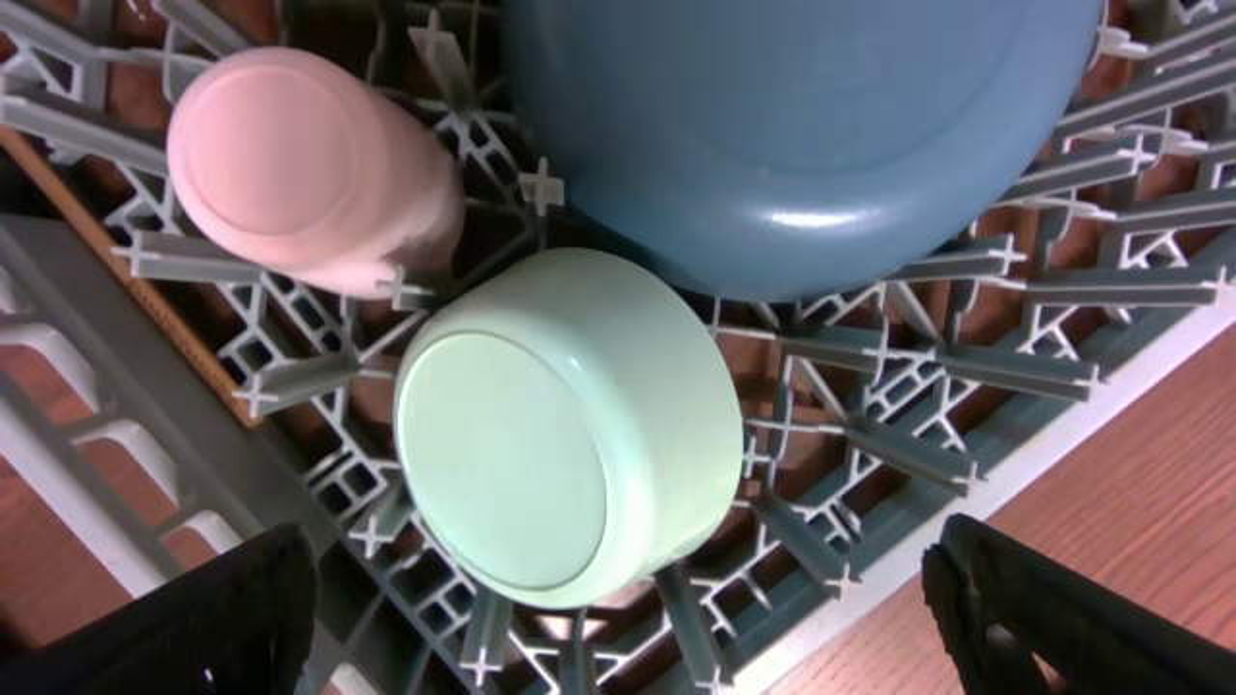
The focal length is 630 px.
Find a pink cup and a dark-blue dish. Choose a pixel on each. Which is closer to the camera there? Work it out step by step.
Pink cup: pixel (309, 172), depth ≈ 16.2 cm
Dark-blue dish: pixel (812, 116), depth ≈ 18.5 cm
Compare the depths: 16.2 < 18.5
Closer to the camera: pink cup
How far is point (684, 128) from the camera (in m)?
0.186
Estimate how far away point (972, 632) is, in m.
0.085
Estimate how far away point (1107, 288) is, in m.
0.246
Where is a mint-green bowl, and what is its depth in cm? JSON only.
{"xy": [570, 429], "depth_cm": 16.9}
